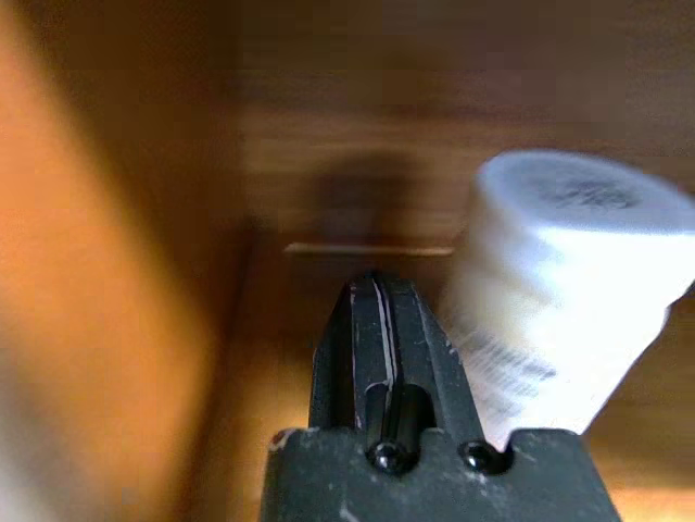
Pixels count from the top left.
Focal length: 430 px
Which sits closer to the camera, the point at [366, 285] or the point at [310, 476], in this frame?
The point at [310, 476]
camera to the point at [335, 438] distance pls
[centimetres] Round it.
6 cm
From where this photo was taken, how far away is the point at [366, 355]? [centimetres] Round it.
7 cm
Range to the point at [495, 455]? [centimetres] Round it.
6 cm
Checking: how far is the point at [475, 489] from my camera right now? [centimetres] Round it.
6 cm
